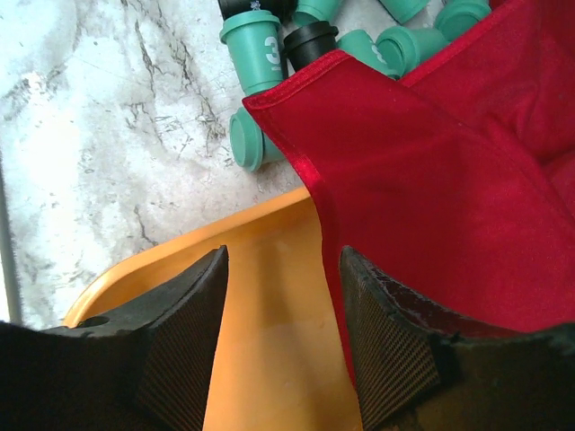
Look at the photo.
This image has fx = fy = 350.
The distance between the lens and the spot at (552, 155) is 261 mm.
The real-world distance between the spot at (552, 155) and the spot at (188, 341) is approximately 290 mm.
As for the spot at (188, 341) and the spot at (325, 290), the farther away is the spot at (325, 290).
Seen from the camera, the spot at (414, 150) lies at a depth of 179 mm.
In this image, the depth of the spot at (499, 133) is roughly 231 mm.
The depth of the spot at (172, 201) is 209 mm.
